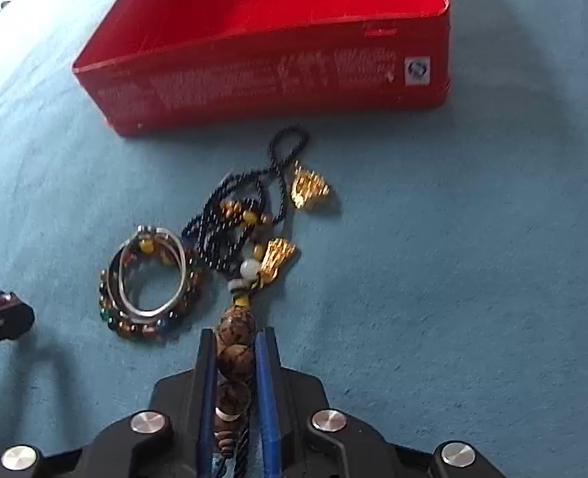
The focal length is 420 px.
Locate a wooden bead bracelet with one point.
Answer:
(236, 354)

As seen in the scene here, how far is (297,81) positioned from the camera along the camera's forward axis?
0.24m

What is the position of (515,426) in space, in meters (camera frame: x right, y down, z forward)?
(0.100, 0.081, 0.154)

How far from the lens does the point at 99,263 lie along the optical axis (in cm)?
23.7

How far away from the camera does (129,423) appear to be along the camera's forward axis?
0.07 meters

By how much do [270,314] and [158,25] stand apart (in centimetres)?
31.1

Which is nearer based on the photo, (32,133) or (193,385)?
(193,385)

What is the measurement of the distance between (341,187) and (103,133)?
0.650 ft

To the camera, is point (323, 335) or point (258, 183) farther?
point (258, 183)

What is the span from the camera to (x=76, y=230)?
0.26 meters

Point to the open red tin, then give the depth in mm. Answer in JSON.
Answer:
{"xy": [271, 39], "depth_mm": 215}

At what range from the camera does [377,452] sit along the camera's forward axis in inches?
2.67

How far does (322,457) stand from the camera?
7.2 centimetres

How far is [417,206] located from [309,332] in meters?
0.09

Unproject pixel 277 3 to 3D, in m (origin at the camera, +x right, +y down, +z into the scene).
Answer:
(-0.010, -0.219, 0.349)

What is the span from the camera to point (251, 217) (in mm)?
220

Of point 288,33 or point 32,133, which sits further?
point 32,133

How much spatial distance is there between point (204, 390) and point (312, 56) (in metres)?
0.20

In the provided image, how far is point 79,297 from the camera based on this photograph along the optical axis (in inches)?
9.01
